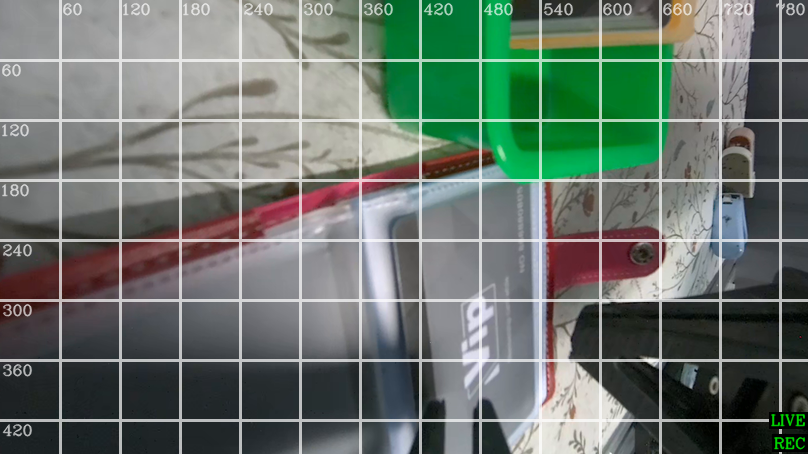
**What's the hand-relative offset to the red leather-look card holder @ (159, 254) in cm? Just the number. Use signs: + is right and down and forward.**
-4.6, -5.5, -1.1

